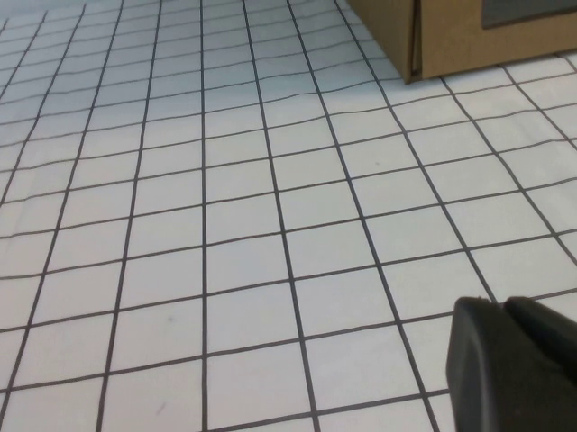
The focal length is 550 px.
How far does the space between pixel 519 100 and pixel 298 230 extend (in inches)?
7.32

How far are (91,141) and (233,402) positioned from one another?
9.80 inches

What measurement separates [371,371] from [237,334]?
0.215 feet

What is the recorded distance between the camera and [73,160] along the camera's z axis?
38.9cm

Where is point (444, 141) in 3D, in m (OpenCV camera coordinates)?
(0.098, -0.051, 0.350)

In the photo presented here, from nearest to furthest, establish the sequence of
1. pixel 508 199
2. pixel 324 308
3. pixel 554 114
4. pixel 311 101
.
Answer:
pixel 324 308 → pixel 508 199 → pixel 554 114 → pixel 311 101

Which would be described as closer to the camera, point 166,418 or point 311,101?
point 166,418

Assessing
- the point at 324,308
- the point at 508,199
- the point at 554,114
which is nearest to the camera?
the point at 324,308

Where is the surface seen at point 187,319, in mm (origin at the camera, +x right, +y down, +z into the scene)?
(-51, 49, 271)

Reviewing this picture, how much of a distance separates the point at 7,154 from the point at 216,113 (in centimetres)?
15.6

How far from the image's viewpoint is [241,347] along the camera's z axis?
0.256 metres

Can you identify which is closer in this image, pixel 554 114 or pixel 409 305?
pixel 409 305

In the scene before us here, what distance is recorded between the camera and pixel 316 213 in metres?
0.316

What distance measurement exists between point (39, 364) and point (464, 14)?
333 millimetres

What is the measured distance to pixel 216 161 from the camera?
14.44 inches

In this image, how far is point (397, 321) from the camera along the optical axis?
255 millimetres

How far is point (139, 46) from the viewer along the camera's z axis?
51.9 cm

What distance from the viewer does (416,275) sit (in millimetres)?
274

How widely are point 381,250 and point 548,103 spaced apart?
174 mm

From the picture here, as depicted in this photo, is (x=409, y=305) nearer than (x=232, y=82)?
Yes

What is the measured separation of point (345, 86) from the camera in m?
0.417

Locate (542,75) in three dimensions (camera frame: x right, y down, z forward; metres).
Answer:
(0.179, -0.104, 0.393)

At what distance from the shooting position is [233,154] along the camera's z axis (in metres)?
0.370
